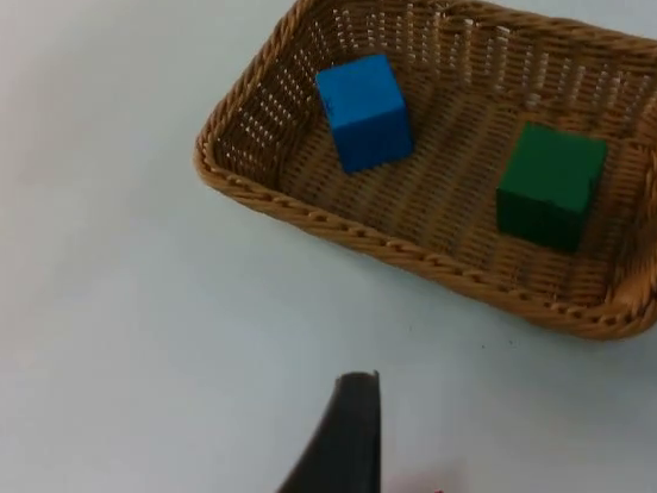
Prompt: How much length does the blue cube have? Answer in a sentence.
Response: I'd put the blue cube at 7.0 cm.

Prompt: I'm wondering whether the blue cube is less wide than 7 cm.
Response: Yes

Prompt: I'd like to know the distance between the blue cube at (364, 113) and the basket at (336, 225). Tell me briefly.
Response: approx 8.2 cm

